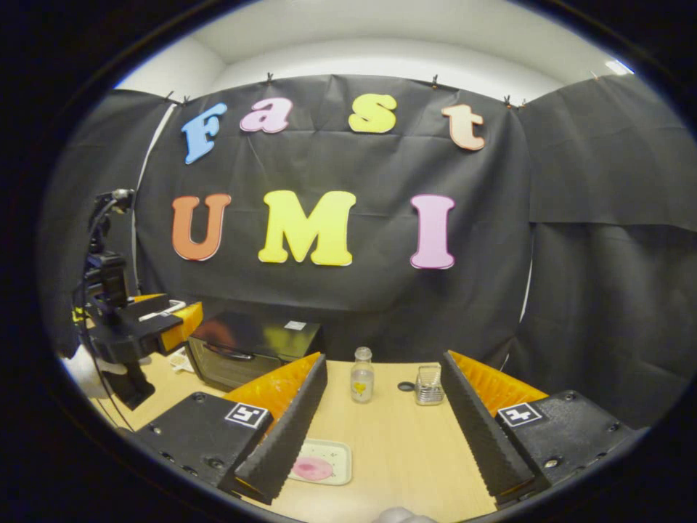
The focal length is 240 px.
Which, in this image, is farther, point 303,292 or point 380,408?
point 303,292

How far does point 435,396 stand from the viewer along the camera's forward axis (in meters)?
0.465

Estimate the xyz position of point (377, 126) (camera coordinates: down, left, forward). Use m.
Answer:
(-0.642, -0.097, 0.811)

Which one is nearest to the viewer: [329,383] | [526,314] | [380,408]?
[380,408]

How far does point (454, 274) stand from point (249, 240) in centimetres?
78.9

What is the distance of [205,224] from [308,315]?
61.4 centimetres

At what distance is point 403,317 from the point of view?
0.812 meters

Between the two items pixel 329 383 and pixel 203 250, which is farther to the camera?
pixel 203 250

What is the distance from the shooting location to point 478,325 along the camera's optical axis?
2.573 ft

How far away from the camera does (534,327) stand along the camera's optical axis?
0.649 metres

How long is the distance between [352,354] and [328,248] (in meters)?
0.466

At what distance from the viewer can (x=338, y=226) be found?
2.704ft

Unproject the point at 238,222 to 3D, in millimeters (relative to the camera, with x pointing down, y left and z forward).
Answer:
(-173, 438, 834)

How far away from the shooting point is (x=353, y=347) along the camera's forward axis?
2.735ft

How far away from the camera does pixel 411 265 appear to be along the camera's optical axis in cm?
80.2

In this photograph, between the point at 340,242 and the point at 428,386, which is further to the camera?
the point at 340,242

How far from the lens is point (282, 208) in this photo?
32.42 inches

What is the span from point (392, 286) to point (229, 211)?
2.380 ft

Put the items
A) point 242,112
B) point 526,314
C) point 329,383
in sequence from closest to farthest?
point 329,383 < point 526,314 < point 242,112

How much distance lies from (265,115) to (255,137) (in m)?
0.143

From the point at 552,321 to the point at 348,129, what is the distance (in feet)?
3.817

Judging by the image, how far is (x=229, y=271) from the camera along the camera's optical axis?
2.770ft

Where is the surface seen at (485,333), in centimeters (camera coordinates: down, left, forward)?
(33.5, -54.7, 78.1)
